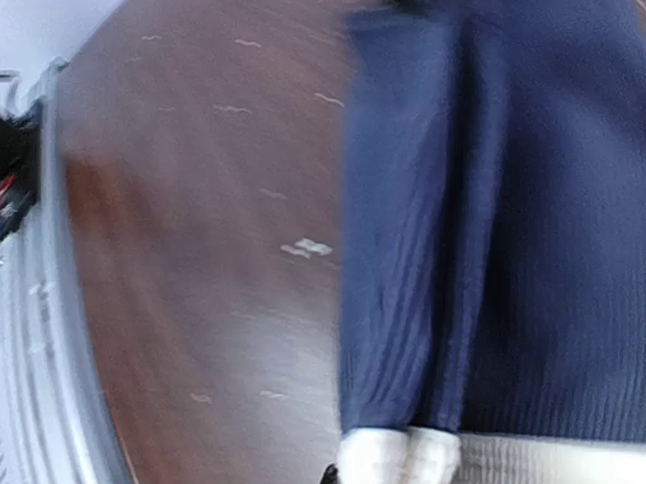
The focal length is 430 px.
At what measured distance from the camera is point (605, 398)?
0.08 m

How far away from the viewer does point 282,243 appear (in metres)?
0.15

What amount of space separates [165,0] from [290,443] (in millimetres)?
384

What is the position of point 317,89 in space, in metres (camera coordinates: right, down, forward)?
(-0.003, -0.066, 0.179)

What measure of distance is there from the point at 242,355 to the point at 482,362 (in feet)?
0.27

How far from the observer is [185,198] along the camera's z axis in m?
0.20

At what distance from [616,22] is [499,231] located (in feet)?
0.31

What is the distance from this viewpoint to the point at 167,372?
0.16m

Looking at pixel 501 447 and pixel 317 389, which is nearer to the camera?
pixel 501 447

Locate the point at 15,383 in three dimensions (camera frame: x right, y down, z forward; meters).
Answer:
(-0.209, 0.092, 0.230)

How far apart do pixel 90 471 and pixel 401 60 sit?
227 millimetres

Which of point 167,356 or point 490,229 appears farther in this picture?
point 167,356

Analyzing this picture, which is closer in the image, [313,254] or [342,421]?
[342,421]

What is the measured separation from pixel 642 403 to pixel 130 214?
235mm

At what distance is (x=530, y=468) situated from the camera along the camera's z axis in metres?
0.08

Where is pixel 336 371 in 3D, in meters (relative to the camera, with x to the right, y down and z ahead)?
(0.004, 0.039, 0.126)

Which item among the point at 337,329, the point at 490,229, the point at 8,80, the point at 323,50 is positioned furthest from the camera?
the point at 8,80

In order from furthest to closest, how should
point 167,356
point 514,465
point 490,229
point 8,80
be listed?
point 8,80 → point 167,356 → point 490,229 → point 514,465

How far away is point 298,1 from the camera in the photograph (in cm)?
21.9

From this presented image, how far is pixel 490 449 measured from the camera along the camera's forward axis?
3.54 inches

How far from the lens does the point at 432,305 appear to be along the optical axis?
4.07 inches

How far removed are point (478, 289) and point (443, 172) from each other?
1.37 inches

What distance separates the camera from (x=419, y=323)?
10.3cm
